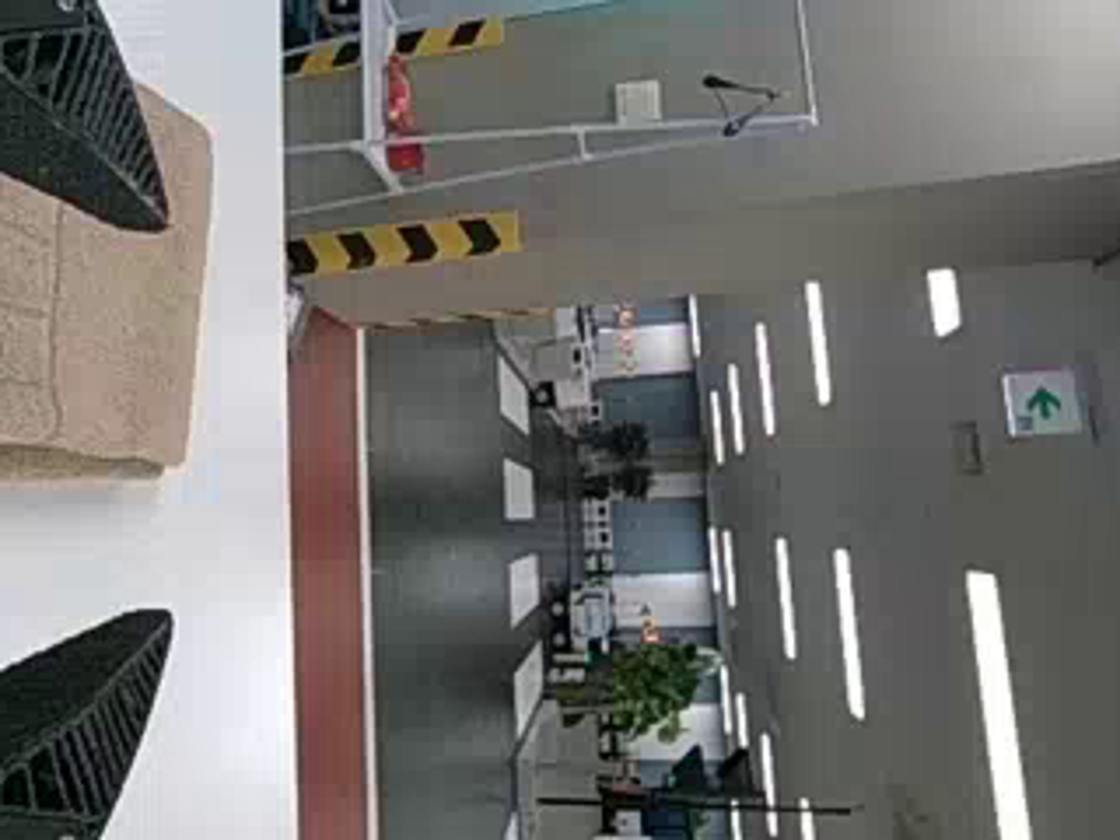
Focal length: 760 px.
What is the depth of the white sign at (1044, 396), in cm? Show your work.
True size ≈ 22.3 cm
Endpoints: (1044, 372), (1044, 435)
Size in the image = 435 - 372 = 63 px
Depth = focal length · true size / size in the image = 760 · 22.3 / 63 = 269.0 cm
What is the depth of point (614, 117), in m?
2.169
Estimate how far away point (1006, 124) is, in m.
1.929
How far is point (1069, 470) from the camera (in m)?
2.814
